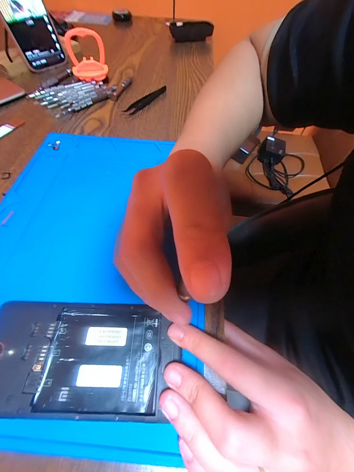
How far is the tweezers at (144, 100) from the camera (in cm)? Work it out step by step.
Opposite edges: (124, 113), (166, 87)
Physical span parallel to the image plane ≈ 8.7 cm
Span in pixels = √((166 - 124)² + (113 - 87)²) = 49 px
Focal length ≈ 200 px
Distance from the camera = focal length × physical span / span in pixels = 200 × 8.7 / 49 = 35.5 cm
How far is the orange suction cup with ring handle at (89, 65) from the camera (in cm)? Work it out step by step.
Opposite edges: (79, 27), (90, 81)
Physical span parallel to the image plane ≈ 9.8 cm
Span in pixels = √((90 - 79)² + (81 - 27)²) = 55 px
Distance from the camera = focal length × physical span / span in pixels = 200 × 9.8 / 55 = 35.6 cm
